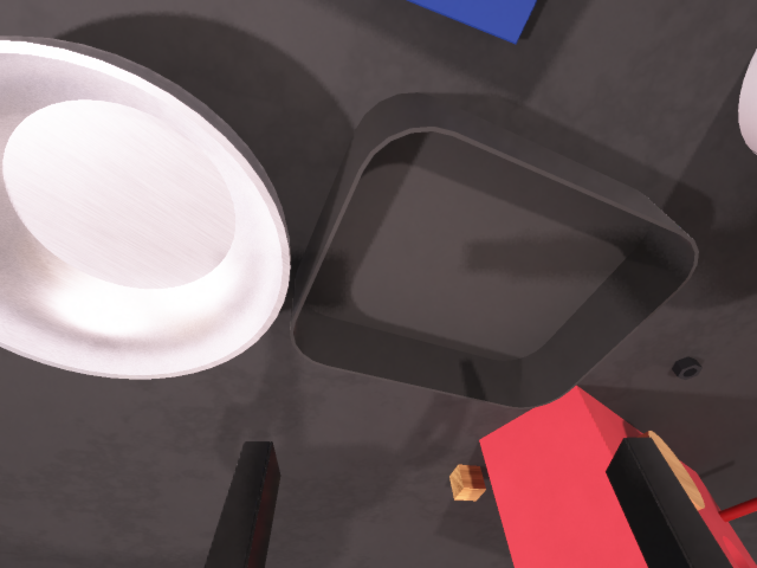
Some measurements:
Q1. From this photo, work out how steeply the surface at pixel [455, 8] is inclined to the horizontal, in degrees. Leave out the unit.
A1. 0

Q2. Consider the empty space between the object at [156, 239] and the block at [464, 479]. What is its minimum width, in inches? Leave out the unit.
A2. 8.6

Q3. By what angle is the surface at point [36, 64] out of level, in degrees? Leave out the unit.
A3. 47

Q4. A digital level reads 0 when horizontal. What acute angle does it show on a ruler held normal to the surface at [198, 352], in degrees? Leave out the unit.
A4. 11

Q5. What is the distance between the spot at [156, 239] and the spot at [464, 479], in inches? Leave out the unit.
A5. 10.5

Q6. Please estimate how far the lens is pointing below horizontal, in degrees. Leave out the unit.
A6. 50

